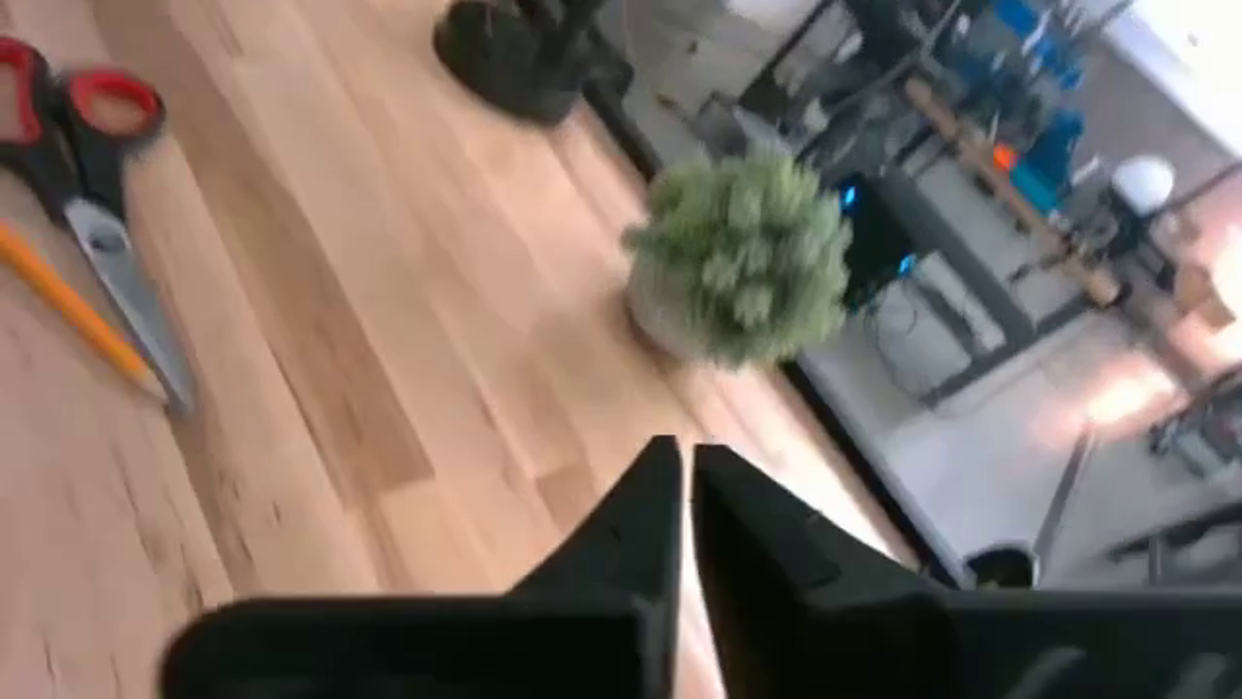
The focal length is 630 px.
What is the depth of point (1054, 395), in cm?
373.9
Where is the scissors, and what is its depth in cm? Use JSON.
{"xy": [88, 175], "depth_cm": 25.7}
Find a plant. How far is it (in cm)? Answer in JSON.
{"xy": [744, 257], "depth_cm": 34.7}
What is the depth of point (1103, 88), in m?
2.94
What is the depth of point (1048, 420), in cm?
349.8
